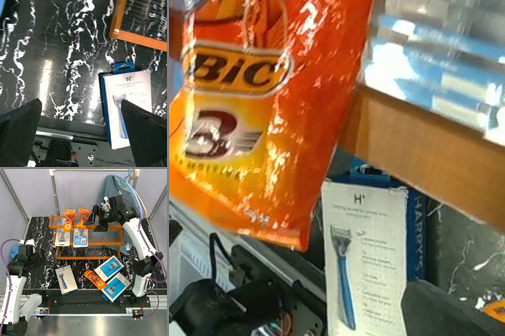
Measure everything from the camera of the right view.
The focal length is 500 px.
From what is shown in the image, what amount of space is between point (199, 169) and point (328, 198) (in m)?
0.381

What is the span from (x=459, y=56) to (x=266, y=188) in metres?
0.068

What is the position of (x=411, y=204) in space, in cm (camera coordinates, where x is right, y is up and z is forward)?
(6.8, -3.5, 47.9)

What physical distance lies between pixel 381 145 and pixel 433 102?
0.066 feet

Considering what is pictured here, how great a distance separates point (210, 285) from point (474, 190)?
0.538m

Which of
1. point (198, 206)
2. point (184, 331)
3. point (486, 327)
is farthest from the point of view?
point (184, 331)

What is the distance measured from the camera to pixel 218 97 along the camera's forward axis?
147mm

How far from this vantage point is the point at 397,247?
488 mm

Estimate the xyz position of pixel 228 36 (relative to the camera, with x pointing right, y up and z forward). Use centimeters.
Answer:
(-3.0, 3.6, 13.9)

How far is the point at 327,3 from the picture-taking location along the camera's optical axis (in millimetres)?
136

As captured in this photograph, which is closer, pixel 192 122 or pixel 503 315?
pixel 192 122

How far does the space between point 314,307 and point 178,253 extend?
360 millimetres

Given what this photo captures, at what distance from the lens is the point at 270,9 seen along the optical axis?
13.7cm

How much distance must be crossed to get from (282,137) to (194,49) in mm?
36

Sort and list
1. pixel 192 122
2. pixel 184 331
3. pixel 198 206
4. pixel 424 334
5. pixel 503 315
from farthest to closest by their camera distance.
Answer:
1. pixel 184 331
2. pixel 503 315
3. pixel 198 206
4. pixel 192 122
5. pixel 424 334

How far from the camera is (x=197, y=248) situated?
0.824 meters

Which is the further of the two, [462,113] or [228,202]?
[228,202]

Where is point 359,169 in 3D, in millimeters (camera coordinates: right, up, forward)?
(22, -3, 532)

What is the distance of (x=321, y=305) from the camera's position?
63.2cm

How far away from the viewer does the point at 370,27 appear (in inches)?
5.65

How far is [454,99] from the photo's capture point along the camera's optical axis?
13.6 centimetres

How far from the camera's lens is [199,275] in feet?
2.748

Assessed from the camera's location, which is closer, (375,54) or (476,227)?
(375,54)
